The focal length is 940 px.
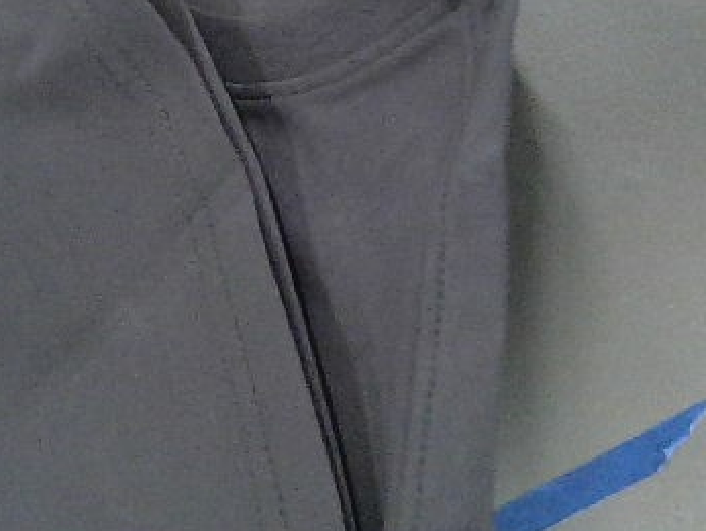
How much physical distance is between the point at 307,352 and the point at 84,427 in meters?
0.07

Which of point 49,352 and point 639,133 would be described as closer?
point 639,133

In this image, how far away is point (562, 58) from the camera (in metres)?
0.23

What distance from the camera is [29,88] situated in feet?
0.89

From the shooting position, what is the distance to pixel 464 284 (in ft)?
0.66

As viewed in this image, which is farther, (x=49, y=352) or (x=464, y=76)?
(x=49, y=352)

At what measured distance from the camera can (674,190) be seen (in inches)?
8.99

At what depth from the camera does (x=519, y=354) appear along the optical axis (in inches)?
9.39

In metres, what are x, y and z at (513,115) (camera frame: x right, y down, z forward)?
(0.039, -0.037, 0.233)

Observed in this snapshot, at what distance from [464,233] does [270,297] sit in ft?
0.20

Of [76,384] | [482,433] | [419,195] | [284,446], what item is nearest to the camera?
[482,433]

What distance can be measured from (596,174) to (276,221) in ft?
0.27

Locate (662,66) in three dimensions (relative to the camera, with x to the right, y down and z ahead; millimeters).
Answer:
(74, -48, 226)

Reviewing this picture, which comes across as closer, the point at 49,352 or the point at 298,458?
the point at 298,458

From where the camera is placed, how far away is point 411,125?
227mm

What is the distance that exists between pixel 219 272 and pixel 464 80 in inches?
3.26

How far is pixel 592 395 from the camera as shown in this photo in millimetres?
236

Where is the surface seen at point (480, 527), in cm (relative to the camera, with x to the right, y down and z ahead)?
(2.3, 4.7, 17.4)

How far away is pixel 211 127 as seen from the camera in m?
0.25

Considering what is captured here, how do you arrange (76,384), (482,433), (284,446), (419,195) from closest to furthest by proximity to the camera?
(482,433)
(419,195)
(284,446)
(76,384)

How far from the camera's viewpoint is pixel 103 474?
264 millimetres

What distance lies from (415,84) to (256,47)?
0.05m

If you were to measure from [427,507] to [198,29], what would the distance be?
0.477 ft
